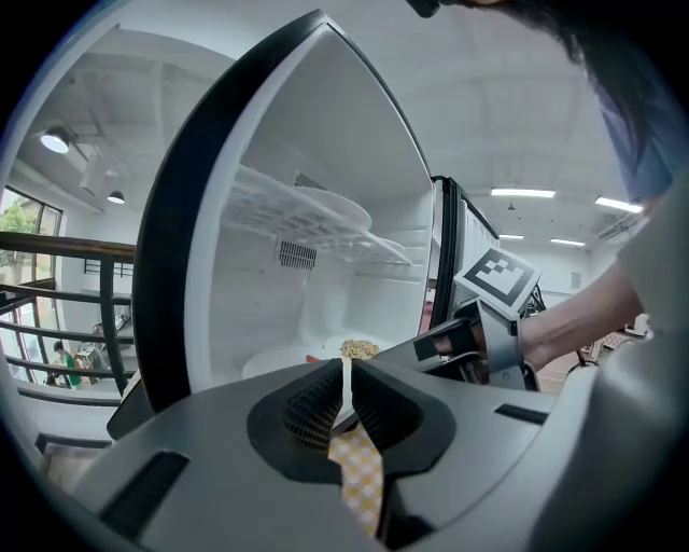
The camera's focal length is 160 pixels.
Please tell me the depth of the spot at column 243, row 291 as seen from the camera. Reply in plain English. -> From the lens, the spot at column 243, row 291 is about 23.9 centimetres away.
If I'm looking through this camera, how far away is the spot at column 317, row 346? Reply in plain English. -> The distance from the camera to the spot at column 317, row 346 is 30.2 centimetres.
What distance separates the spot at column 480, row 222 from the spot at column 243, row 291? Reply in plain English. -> Measured in 3D, the distance from the spot at column 480, row 222 to the spot at column 243, row 291 is 64.1 centimetres.
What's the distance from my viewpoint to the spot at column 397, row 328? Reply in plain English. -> The spot at column 397, row 328 sits 35.8 centimetres from the camera.
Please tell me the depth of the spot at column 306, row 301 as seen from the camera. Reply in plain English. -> The distance from the camera to the spot at column 306, row 301 is 34.4 centimetres.
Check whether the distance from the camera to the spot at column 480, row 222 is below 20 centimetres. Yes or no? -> no
